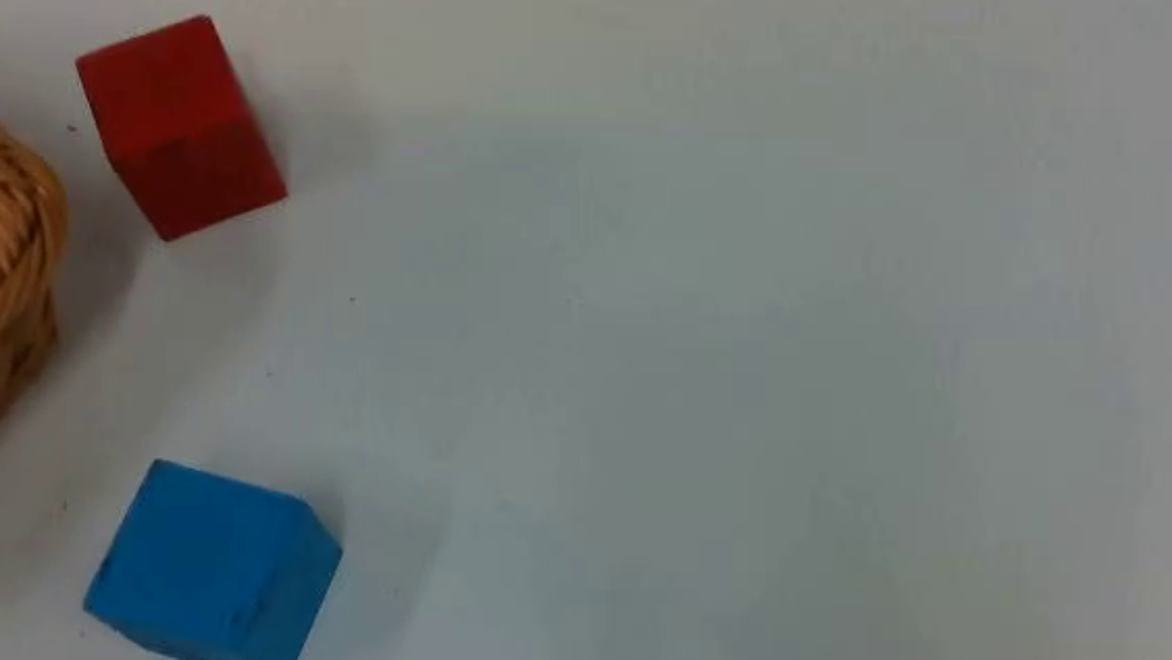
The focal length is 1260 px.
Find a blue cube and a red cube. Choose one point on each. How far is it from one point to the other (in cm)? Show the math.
Blue cube: pixel (215, 575), depth: about 36.8 cm
Red cube: pixel (177, 128), depth: about 42.7 cm
Gap in the image plane: about 15.0 cm
Depth gap = 42.7 - 36.8 = 5.9 cm
Straight-line distance = sqrt(gap in the image plane^2 + depth gap^2) = sqrt(15.0^2 + 5.9^2) = 16.1 cm
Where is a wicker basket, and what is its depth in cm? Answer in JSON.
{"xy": [34, 213], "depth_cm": 39.3}
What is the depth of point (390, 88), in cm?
49.3
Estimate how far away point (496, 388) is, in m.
0.444
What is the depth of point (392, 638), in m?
0.411
